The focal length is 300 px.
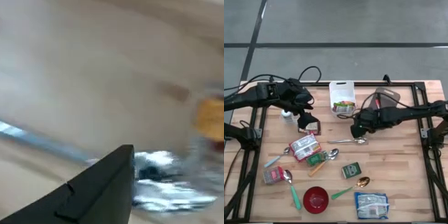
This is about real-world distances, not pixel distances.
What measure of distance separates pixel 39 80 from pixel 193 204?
0.128m

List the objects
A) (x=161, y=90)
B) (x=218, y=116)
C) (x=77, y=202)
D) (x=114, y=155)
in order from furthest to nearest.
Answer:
(x=161, y=90)
(x=218, y=116)
(x=114, y=155)
(x=77, y=202)

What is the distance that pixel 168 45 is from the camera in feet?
0.596

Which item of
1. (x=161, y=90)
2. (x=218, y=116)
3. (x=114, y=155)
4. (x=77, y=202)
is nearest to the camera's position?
(x=77, y=202)

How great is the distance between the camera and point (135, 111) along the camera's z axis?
0.190 metres

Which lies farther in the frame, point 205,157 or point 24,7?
point 24,7

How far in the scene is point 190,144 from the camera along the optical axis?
179 millimetres

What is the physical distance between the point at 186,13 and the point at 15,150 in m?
0.146

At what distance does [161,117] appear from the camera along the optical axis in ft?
0.605

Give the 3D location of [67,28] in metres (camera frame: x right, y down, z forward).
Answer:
(-0.028, -0.055, 0.204)

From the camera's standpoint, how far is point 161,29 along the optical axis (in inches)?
7.20

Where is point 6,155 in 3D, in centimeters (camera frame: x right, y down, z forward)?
(-7.0, 2.9, 22.2)

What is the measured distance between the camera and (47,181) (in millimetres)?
213

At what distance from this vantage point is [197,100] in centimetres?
17.6

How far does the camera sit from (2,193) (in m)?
0.225

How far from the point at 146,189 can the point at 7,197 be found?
101 millimetres

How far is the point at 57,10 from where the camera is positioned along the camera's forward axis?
0.676 feet

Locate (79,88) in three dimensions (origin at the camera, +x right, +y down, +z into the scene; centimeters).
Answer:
(-1.9, -1.6, 20.2)

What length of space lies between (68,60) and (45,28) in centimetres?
2.7

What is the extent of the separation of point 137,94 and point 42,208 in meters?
0.131

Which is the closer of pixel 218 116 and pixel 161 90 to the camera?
pixel 218 116

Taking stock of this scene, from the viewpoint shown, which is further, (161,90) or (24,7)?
(24,7)
